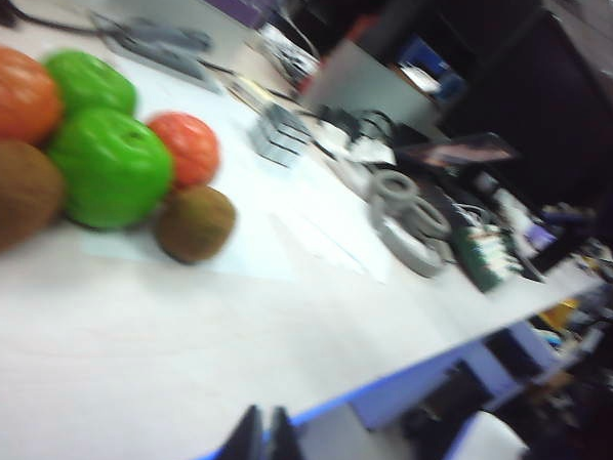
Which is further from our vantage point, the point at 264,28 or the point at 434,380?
the point at 434,380

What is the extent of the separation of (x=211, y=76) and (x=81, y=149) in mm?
496

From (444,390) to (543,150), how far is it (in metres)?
0.867

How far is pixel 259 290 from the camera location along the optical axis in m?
0.404

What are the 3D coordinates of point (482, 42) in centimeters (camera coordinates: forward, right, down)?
(136.3, 51.6, -55.0)

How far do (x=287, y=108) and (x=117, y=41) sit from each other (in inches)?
14.93

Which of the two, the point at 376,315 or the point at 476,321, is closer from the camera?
the point at 376,315

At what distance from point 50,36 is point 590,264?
8.124ft

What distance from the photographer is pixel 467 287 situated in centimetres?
81.4

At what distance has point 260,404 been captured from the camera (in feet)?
1.021

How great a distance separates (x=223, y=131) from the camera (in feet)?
2.014

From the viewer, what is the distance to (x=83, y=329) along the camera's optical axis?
266 millimetres

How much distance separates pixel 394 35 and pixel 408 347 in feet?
2.861

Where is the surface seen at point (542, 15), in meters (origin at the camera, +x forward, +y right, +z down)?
(1.128, 0.575, -0.522)

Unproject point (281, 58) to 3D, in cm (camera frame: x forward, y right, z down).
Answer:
(111.4, -6.0, -41.0)

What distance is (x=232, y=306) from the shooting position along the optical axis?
14.30 inches

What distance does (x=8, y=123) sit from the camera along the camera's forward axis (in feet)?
0.902

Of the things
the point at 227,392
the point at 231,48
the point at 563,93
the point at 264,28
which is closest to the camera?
the point at 227,392

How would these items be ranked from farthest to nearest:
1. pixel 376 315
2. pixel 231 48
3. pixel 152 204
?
pixel 231 48, pixel 376 315, pixel 152 204

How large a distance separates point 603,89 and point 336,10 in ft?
2.653

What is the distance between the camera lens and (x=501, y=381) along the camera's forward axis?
1305 mm

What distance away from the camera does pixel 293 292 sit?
43.6 cm

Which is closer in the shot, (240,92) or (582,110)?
(240,92)
